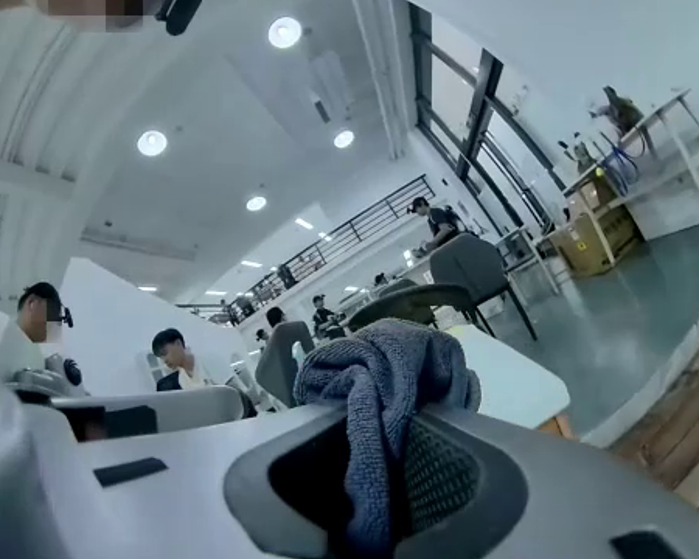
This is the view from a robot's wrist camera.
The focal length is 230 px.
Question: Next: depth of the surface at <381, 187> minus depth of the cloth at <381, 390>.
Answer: I'd say 19.9ft.

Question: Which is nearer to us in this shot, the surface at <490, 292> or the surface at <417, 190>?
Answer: The surface at <490, 292> is in front.

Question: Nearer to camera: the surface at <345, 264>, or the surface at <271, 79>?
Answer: The surface at <271, 79> sits closer.

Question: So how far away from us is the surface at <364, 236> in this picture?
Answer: Around 19.8ft.

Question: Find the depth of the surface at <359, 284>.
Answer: Depth: 19.7ft.

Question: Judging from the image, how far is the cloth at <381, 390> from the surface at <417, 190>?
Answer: They're about 21.0ft apart.

